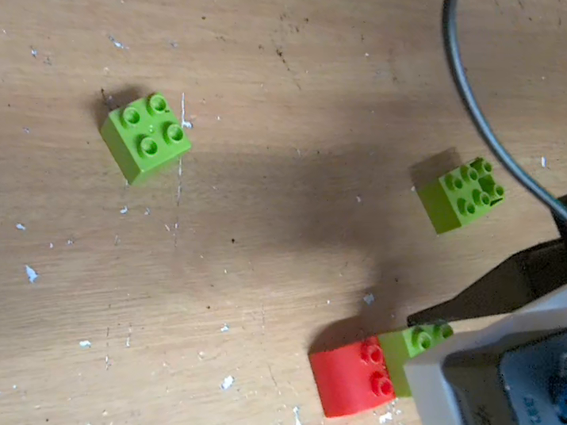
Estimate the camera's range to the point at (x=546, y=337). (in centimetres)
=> 18.0
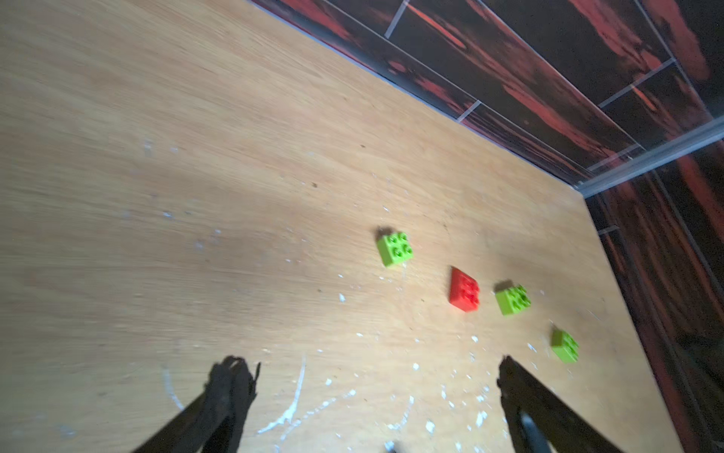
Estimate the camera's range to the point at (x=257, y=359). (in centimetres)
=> 20.8
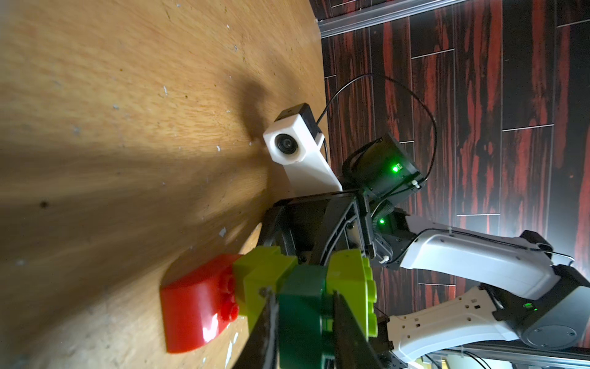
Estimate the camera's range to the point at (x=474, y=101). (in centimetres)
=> 58.6
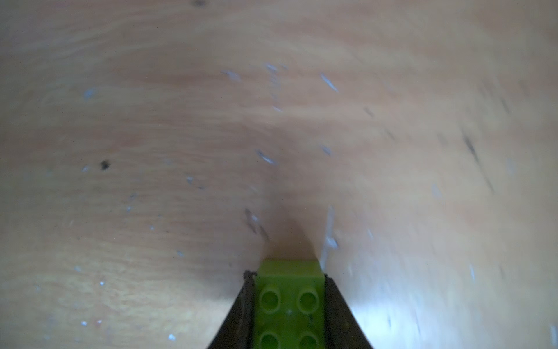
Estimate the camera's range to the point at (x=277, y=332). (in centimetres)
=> 7.7
